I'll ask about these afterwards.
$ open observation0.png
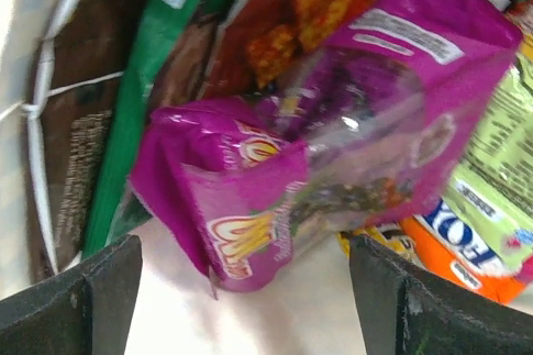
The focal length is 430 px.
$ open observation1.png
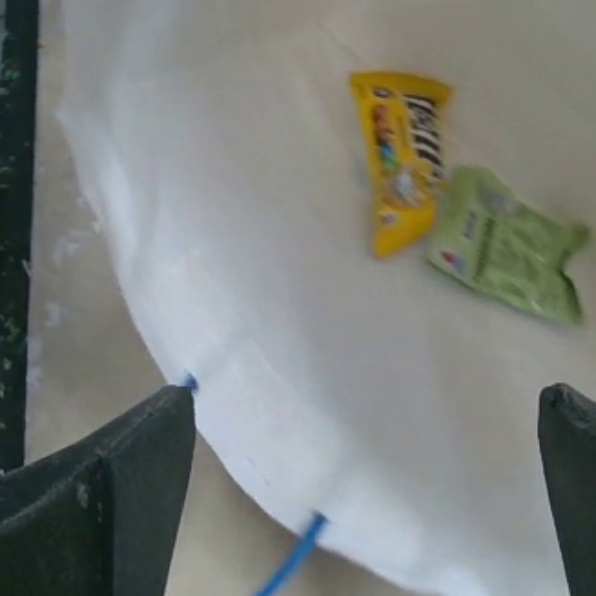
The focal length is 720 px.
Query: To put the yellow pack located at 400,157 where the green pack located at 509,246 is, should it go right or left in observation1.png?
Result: Right
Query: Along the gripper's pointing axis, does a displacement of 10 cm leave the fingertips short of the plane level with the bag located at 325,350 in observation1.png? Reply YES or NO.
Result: YES
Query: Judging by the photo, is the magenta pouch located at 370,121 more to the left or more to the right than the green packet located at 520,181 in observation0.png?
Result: Left
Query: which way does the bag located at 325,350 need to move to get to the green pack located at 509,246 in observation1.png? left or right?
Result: Right
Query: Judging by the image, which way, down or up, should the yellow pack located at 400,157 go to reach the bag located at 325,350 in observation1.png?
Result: Down
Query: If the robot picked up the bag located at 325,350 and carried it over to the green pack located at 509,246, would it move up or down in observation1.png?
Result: Up
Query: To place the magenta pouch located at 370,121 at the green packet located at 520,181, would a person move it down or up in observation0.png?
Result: Down
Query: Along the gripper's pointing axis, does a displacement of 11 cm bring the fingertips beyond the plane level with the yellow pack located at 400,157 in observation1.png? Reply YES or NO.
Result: NO
